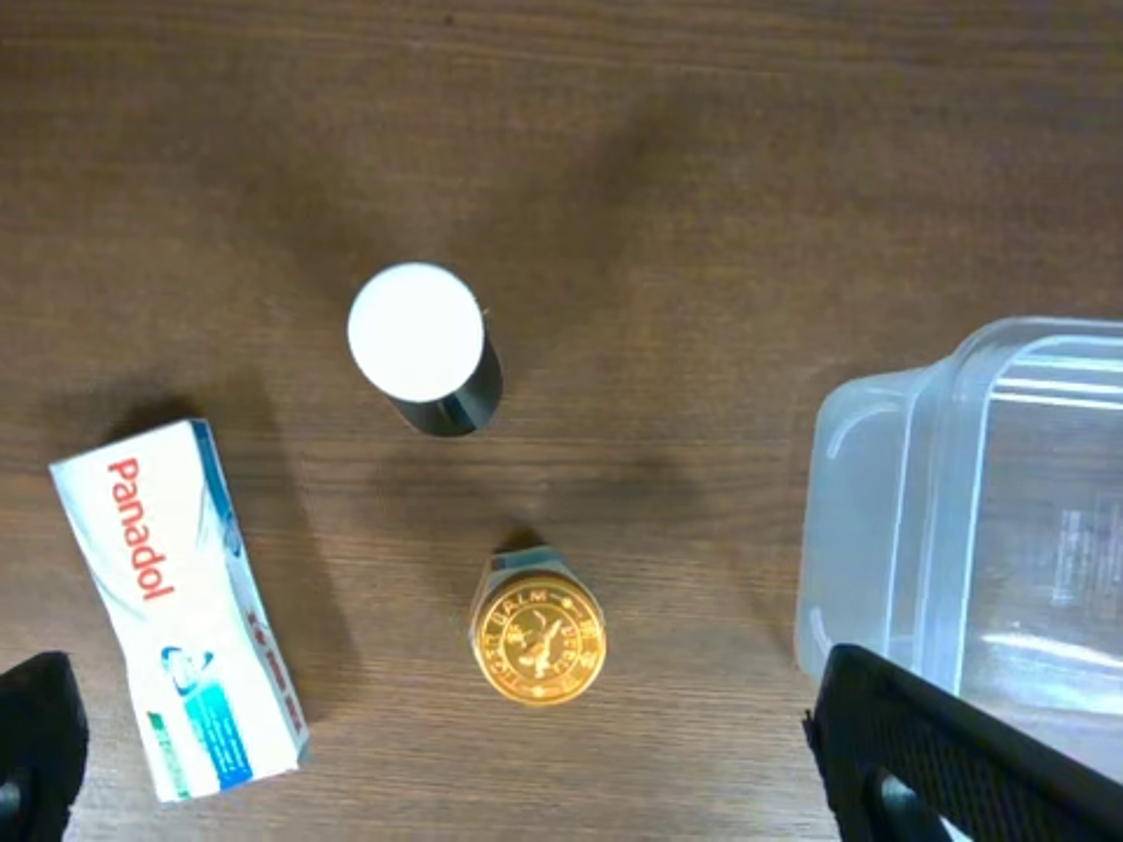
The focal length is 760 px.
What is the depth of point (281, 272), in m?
0.28
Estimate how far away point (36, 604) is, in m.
0.28
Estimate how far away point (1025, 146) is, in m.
0.27
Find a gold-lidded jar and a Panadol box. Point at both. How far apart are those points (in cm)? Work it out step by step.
Gold-lidded jar: pixel (539, 637), depth: about 22.5 cm
Panadol box: pixel (174, 613), depth: about 24.7 cm
Gap across the image: about 11.6 cm
Depth gap = 24.7 - 22.5 = 2.2 cm
Distance = sqrt(gap across the image^2 + depth gap^2) = sqrt(11.6^2 + 2.2^2) = 11.8 cm
